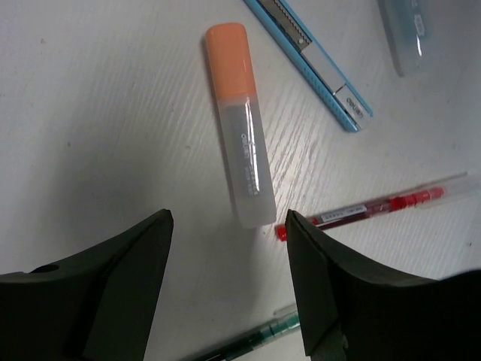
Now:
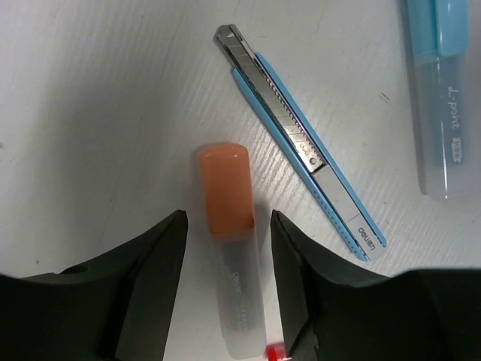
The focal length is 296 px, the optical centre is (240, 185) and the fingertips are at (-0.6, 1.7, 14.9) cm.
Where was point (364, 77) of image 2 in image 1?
out of view
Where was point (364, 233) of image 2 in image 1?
[351, 103]
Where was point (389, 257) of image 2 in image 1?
[378, 135]
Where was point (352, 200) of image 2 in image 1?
[337, 71]
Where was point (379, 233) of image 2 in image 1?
[365, 104]
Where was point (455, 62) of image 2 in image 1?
out of view
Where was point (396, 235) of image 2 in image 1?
[381, 114]
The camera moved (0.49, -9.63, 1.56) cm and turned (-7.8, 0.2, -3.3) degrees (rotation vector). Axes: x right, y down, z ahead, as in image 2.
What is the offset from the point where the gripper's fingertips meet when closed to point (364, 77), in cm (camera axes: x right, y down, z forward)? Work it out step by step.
In image 1: out of view, so can't triangulate
Depth by eye: about 14.9 cm
Right of the camera = (x - centre x) * depth / focal length = (364 - 240) * 14.9 / 296 = 6.2 cm
Down from the camera = (y - centre y) * depth / focal length = (77 - 185) * 14.9 / 296 = -5.4 cm
Offset = (right, down, depth) - fingertips = (6.2, -5.4, 14.9) - (-0.6, 1.7, 14.9) = (6.8, -7.1, 0.0) cm
Would closing now pinch that exact spot? no
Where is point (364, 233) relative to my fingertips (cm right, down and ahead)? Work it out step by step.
In image 1: (351, 103)
Lens distortion: small
Corrected for the turn = (351, 103) rotated by (7.8, -0.2, 3.3) degrees = (361, 65)
Parallax in y = 65 - 233 = -168 px
Pixels from centre = 65 - 185 = -120 px
Depth = (focal length * move down - pixels from centre * move ahead) / parallax = (296 * (-9.63) - (-120) * 1.56) / (-168) = (-2850.48 - (-187.2)) / (-168) = -2663.28 / (-168) = 15.9 cm
Right of the camera = (x - centre x) * depth / focal length = (364 - 240) * 15.9 / 296 = 6.7 cm
Down from the camera = (y - centre y) * depth / focal length = (233 - 185) * 15.9 / 296 = 2.6 cm
Offset = (right, down, depth) - fingertips = (6.7, 2.6, 15.9) - (-0.6, 1.7, 14.9) = (7.3, 0.9, 1.0) cm
Would closing now pinch that exact spot? no
